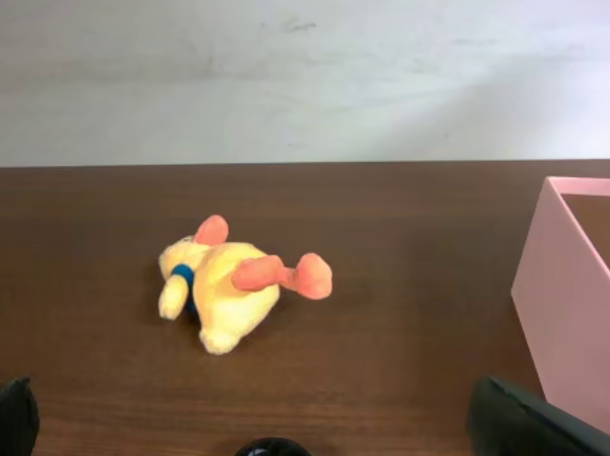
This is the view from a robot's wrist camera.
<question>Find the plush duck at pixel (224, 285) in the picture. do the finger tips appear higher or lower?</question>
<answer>Lower.</answer>
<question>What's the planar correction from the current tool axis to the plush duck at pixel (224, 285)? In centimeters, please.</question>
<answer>2.1 centimeters left, 9.5 centimeters down.</answer>
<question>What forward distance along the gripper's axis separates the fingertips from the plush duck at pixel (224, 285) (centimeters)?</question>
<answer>20.0 centimeters.</answer>
